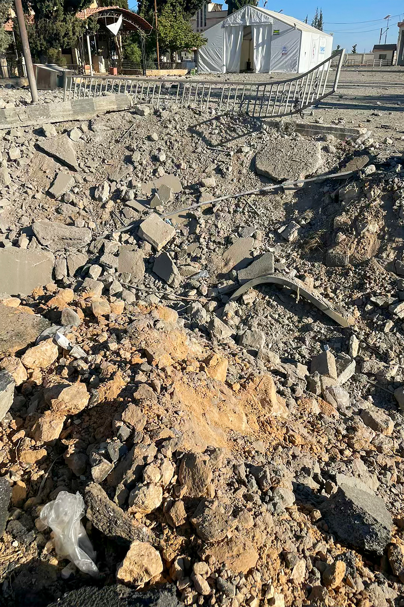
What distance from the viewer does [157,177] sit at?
727cm

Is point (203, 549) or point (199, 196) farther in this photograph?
point (199, 196)

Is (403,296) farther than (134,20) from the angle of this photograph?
No

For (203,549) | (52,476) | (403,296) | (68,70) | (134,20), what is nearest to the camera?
(203,549)

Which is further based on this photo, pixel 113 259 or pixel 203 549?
pixel 113 259

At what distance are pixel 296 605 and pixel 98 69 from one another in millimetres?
23473

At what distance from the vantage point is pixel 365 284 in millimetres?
5457

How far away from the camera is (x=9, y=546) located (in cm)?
233

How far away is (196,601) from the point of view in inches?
80.7

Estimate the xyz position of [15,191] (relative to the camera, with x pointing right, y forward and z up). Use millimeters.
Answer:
(-3310, 7008, 1988)

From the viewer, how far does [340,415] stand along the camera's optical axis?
421cm

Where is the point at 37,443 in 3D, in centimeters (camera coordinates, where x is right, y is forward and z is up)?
(-119, 286, -101)

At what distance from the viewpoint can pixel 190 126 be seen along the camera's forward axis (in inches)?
315

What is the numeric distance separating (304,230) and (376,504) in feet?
14.2

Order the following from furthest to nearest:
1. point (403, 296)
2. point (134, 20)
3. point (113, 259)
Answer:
point (134, 20), point (113, 259), point (403, 296)

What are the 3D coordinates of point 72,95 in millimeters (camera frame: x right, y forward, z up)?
(-3229, 9867, 5171)

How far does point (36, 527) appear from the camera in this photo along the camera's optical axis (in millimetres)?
2387

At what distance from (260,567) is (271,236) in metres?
4.92

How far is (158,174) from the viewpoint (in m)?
7.27

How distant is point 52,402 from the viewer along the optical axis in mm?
2963

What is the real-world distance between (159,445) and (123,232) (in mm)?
4570

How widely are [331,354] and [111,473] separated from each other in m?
3.21

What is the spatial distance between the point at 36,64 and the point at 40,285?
1350cm
